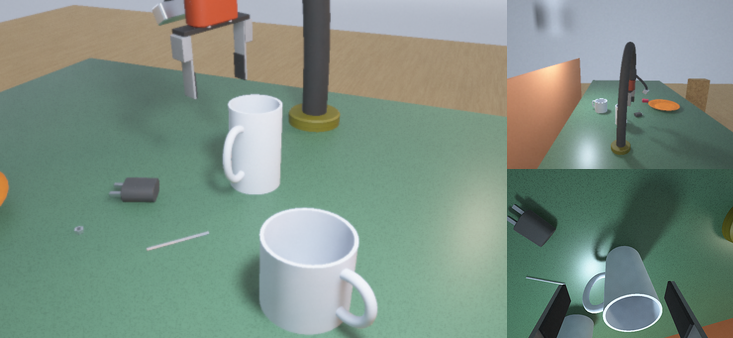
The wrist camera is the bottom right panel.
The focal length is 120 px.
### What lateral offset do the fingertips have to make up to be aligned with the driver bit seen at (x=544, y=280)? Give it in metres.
Left 0.148 metres

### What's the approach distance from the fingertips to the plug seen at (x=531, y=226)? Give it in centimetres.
9.9 centimetres

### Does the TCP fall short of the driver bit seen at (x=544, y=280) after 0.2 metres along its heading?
No

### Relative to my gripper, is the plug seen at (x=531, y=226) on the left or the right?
Left

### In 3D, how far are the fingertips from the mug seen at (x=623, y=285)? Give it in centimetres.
3.6 centimetres

